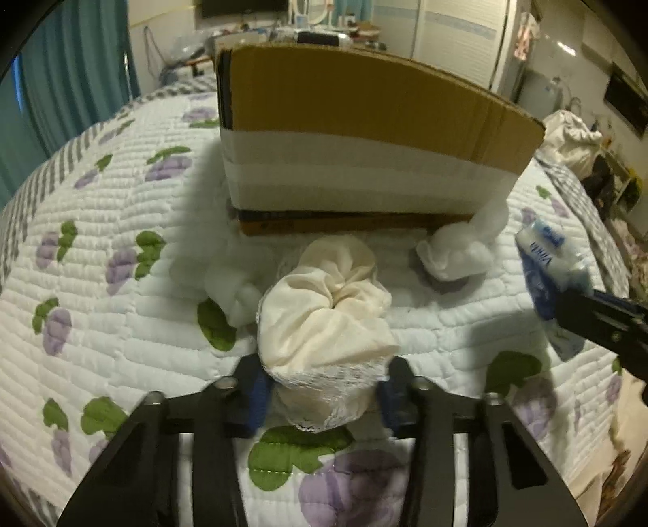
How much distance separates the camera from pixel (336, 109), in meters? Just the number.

0.090

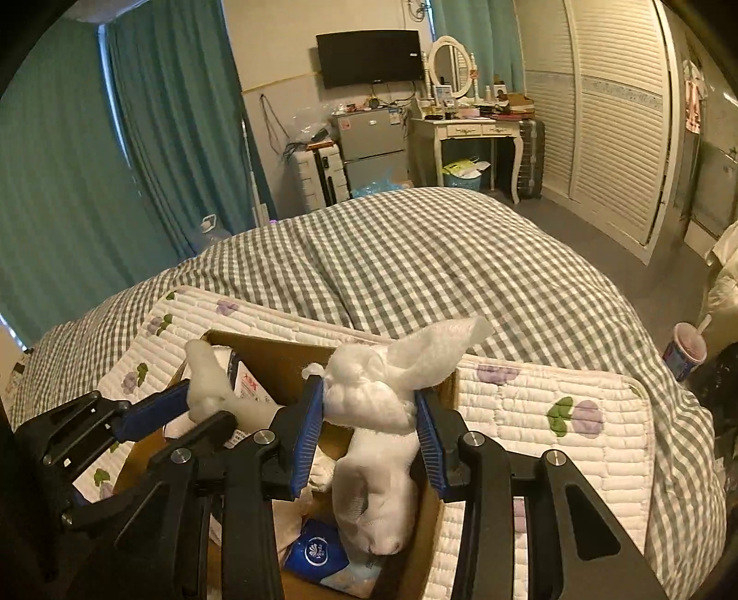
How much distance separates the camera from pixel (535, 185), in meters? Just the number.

1.886

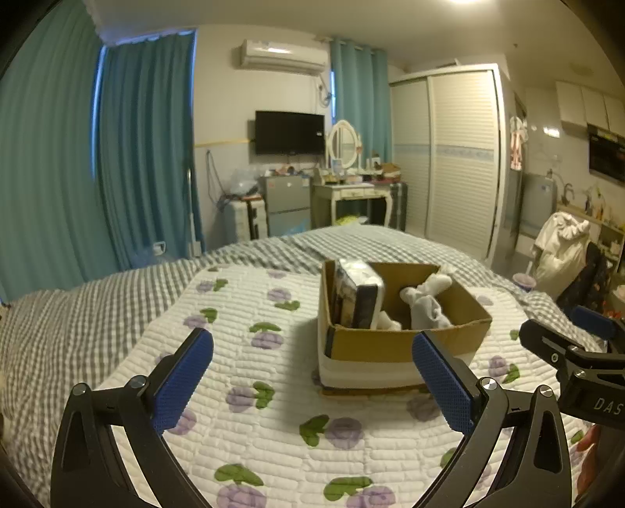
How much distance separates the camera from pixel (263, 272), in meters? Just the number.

0.527

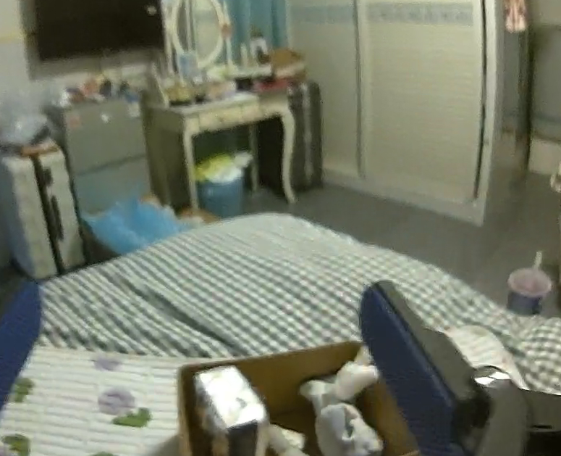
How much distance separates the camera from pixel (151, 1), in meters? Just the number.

2.115

